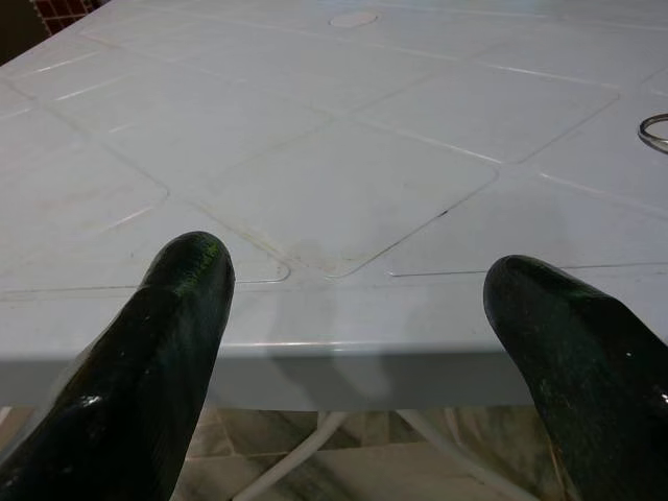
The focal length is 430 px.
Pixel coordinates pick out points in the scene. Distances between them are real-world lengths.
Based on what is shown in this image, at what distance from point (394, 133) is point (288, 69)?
5.46 inches

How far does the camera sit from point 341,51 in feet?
1.123

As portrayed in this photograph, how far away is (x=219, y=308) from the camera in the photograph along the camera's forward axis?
9.3cm

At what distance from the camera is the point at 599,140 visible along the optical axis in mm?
204

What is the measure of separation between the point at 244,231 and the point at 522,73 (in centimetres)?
20.8

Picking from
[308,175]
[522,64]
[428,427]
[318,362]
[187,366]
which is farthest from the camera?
[428,427]

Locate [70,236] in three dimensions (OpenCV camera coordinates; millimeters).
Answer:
(-126, -7, 201)

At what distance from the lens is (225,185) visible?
0.215 meters

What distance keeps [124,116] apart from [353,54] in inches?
6.94

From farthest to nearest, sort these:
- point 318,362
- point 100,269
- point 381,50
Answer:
point 381,50 → point 100,269 → point 318,362

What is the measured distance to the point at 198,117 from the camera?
28.1cm

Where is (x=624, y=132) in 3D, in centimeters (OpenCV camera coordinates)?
(14.1, -5.8, 20.7)

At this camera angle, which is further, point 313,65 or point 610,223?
point 313,65

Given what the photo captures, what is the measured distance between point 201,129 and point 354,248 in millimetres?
153

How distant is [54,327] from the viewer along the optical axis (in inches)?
6.22

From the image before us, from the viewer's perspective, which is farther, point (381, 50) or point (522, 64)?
point (381, 50)

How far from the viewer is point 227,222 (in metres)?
0.192

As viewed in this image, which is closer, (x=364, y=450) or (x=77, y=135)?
(x=77, y=135)

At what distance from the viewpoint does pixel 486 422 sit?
82.4 centimetres

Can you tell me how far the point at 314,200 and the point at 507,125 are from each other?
4.44 inches

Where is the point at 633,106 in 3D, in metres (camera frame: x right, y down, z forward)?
(0.156, -0.076, 0.223)

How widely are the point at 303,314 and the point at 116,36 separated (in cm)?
48.0

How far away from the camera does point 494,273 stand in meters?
0.101
